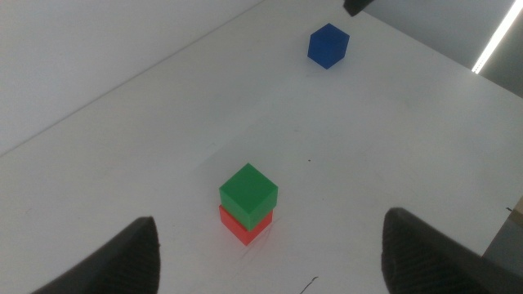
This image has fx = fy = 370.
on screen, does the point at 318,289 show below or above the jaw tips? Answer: In the image, the point at 318,289 is below the jaw tips.
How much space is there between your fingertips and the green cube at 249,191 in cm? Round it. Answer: I estimate 32 centimetres.
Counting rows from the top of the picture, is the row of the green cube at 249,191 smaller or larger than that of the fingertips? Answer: The row number is smaller for the green cube at 249,191.
